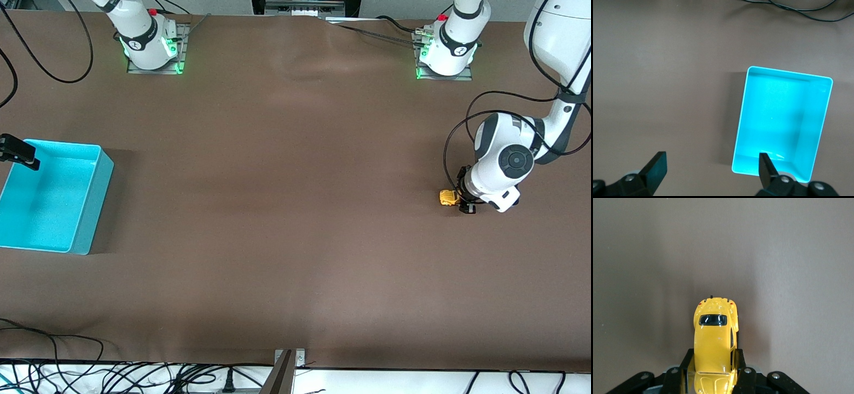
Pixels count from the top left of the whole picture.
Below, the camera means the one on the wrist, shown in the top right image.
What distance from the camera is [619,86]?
1.826 ft

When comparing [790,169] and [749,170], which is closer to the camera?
[749,170]

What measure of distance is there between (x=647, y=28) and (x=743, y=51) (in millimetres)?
336

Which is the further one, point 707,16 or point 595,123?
point 595,123

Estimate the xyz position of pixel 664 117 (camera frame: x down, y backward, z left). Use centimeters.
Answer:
(6.6, -56.6, 21.5)

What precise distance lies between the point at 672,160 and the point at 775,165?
0.37 meters

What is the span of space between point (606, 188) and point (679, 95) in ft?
1.52

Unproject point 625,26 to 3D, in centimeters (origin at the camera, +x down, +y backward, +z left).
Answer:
(-24.5, -53.2, 33.6)

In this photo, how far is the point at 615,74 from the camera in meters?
0.55

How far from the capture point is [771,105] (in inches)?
21.65

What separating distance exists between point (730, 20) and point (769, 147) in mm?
459

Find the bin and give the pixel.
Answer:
[742,122]

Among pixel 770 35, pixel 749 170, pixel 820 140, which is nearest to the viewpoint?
pixel 749 170

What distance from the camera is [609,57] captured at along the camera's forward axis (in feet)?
1.79

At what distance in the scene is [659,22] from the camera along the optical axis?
52.8cm

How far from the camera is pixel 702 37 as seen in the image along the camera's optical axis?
531 mm

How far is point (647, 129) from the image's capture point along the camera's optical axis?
0.57 m

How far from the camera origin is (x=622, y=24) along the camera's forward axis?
0.53 meters
